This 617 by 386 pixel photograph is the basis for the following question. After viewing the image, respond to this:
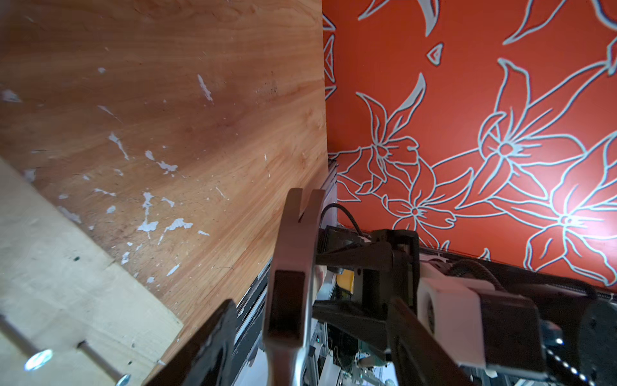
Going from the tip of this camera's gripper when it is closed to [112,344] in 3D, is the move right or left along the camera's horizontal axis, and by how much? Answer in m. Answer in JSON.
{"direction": "left", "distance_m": 0.146}

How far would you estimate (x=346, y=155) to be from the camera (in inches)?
29.27

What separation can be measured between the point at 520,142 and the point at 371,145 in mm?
364

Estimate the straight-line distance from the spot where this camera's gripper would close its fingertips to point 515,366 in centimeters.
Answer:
9.8

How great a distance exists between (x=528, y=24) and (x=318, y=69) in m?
0.435

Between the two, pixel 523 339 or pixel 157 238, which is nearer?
pixel 523 339

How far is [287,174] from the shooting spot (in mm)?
450

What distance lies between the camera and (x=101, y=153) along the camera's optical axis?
0.169 m

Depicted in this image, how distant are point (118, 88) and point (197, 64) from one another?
0.085 m

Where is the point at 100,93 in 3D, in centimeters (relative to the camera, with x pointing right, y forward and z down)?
(-16.1, 16.4, -6.6)

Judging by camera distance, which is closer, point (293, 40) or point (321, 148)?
point (293, 40)

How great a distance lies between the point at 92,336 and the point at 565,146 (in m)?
0.832

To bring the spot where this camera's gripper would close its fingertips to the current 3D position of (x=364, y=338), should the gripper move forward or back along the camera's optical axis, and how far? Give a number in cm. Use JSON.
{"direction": "forward", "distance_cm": 7.8}

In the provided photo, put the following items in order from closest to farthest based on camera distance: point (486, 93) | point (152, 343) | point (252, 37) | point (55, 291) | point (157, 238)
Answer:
point (55, 291) → point (152, 343) → point (157, 238) → point (252, 37) → point (486, 93)

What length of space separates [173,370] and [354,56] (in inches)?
26.69

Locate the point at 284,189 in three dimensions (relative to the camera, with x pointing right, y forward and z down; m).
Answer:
(-0.057, 0.448, 0.005)

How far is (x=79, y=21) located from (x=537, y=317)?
31.9 cm

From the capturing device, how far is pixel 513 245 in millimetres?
657

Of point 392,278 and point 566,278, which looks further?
point 566,278

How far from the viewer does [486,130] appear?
1.810ft

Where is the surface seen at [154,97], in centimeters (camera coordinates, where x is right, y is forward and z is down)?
(-14.5, 19.9, -7.7)

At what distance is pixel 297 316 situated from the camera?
0.346 ft

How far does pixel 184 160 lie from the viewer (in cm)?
23.4

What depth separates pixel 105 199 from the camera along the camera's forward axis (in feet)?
0.573

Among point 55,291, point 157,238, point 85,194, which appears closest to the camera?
point 55,291

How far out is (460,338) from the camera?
106mm

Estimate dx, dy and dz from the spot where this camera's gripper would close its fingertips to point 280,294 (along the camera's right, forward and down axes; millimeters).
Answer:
(-16, 12, -1)
